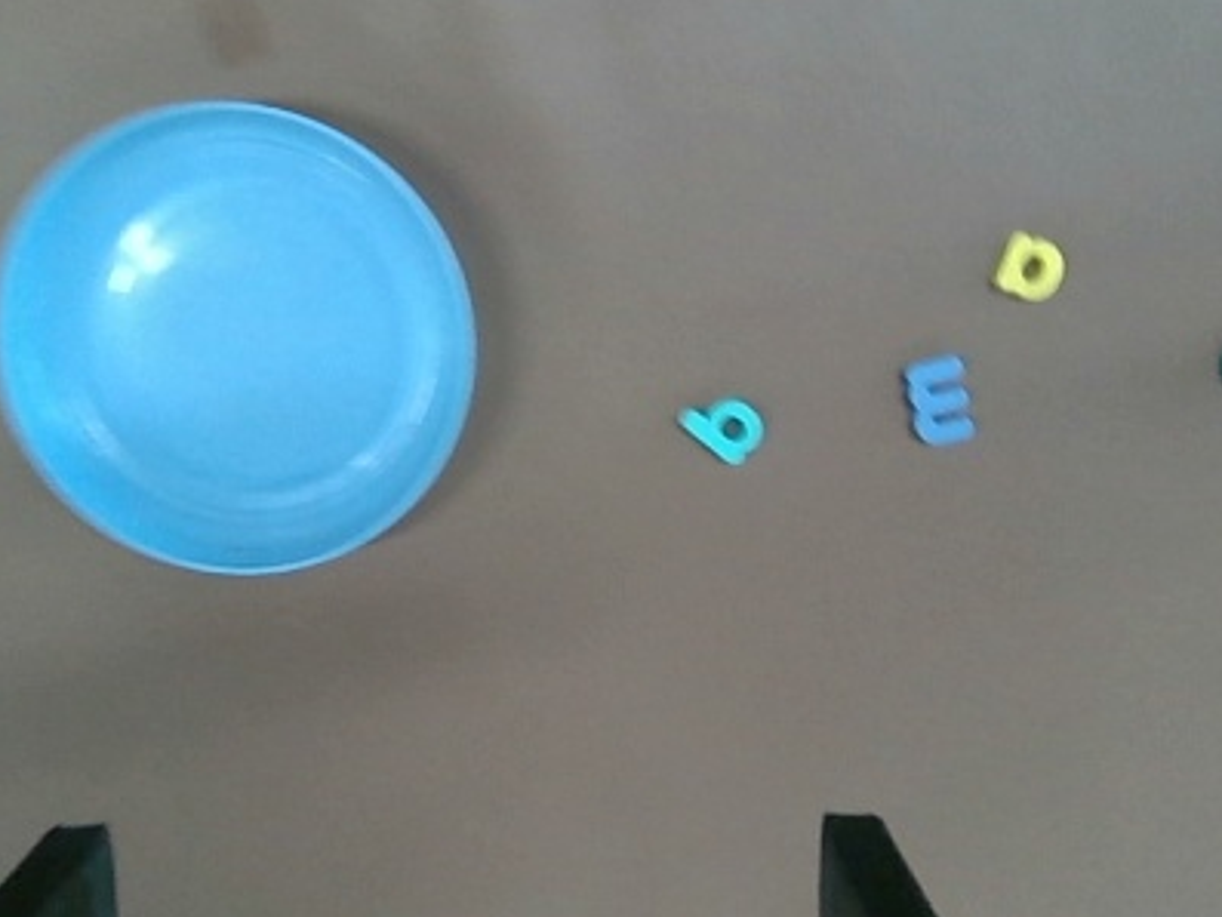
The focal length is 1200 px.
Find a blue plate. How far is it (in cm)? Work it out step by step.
Pixel: (235, 333)
Edges: (232, 103), (232, 570)
Size in pixels = 570 − 103 = 467 px
True size ≈ 19.8 cm
Distance from the camera = focal length × true size ÷ size in pixels = 1200 × 19.8 ÷ 467 = 50.9 cm
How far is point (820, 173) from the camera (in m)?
0.502
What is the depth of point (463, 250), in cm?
50.9
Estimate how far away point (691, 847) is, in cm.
56.4
